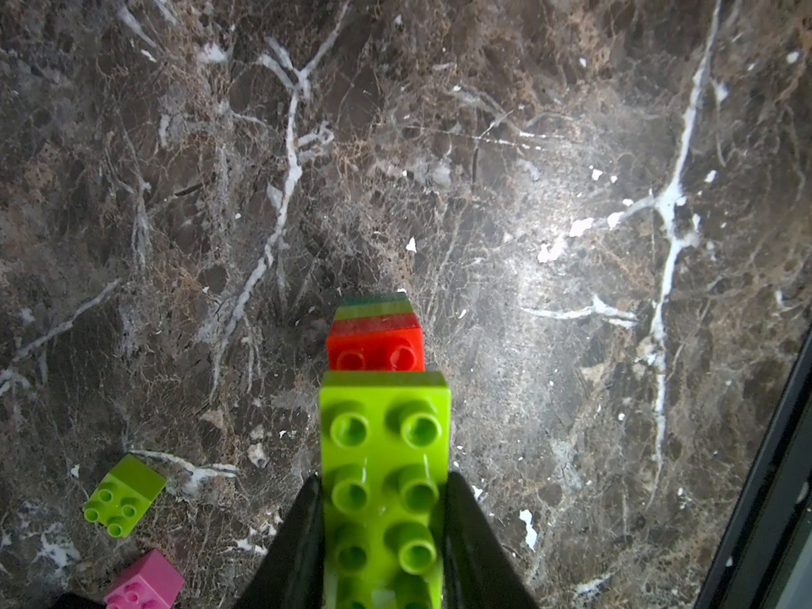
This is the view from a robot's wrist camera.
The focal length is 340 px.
<question>the 3d offset from hand to the small pink brick at [149, 582] in hand frame
In cm, please. Digits only. Positive means right and up and forward.</question>
<answer>-14.8, -16.9, 5.7</answer>
<question>What's the forward offset of the small lime brick at [126, 493] from the fingertips along the tool axis in cm? Digits only.</question>
<answer>7.3</answer>
<question>how far left right up down to get on the small lime brick at [126, 493]
In cm, please. Digits only. Positive means right and up.</question>
<answer>-15.3, -10.8</answer>
